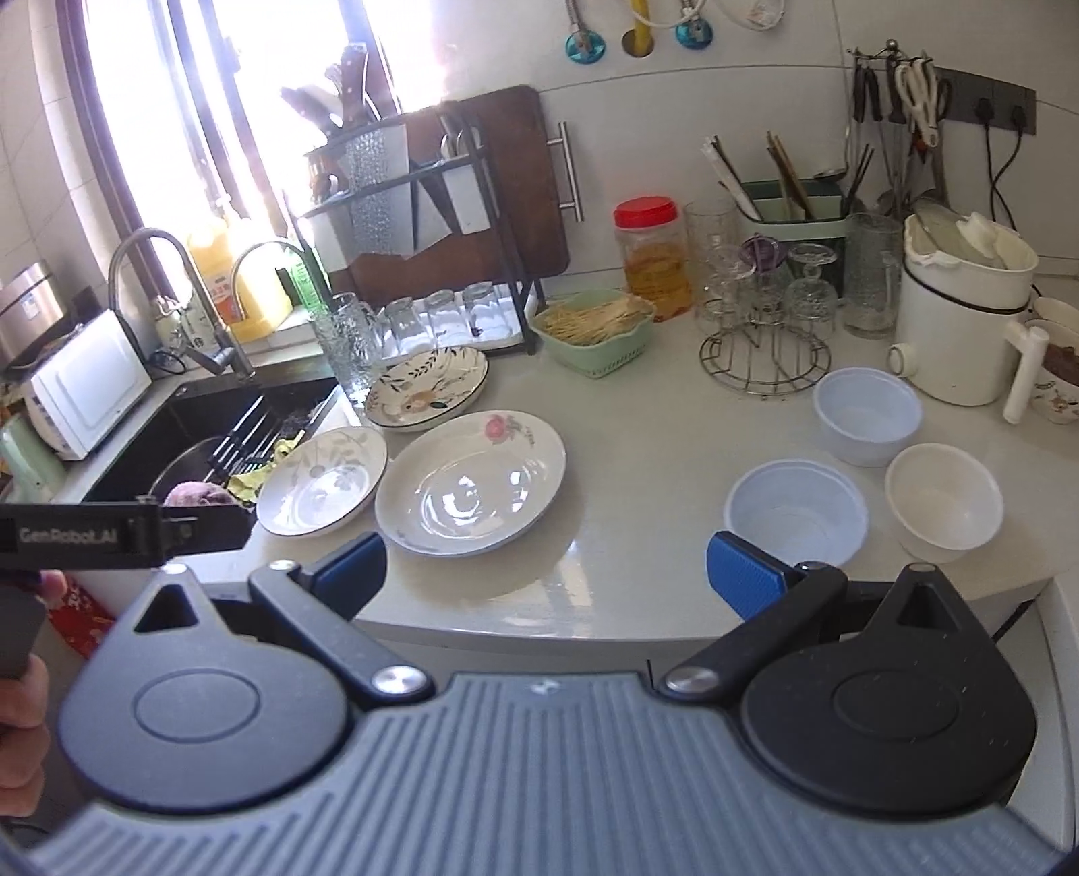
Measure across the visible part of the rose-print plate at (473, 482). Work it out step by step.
Physical size ~ 20.0 cm
Edges: (376, 516), (565, 453)
Size in the image = sqrt((565 - 376)**2 + (516 - 453)**2) = 199 px
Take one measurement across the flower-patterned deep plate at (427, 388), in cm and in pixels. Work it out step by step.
Physical size ~ 17.8 cm
Edges: (365, 405), (487, 372)
Size in the image = sqrt((487 - 365)**2 + (405 - 372)**2) = 126 px
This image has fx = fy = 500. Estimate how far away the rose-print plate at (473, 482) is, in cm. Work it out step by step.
Distance from the camera = focal length * physical size / size in the image = 500 * 20.0 / 199 = 50.3 cm
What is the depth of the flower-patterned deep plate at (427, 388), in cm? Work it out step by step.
Distance from the camera = focal length * physical size / size in the image = 500 * 17.8 / 126 = 70.6 cm
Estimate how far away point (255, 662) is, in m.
0.05
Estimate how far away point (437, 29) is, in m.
0.57
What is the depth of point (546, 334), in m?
0.64
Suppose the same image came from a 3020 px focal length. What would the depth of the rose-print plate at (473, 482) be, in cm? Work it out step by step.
Distance from the camera = focal length * physical size / size in the image = 3020 * 20.0 / 199 = 303.5 cm
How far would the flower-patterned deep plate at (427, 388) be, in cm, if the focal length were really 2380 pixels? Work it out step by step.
Distance from the camera = focal length * physical size / size in the image = 2380 * 17.8 / 126 = 336.2 cm
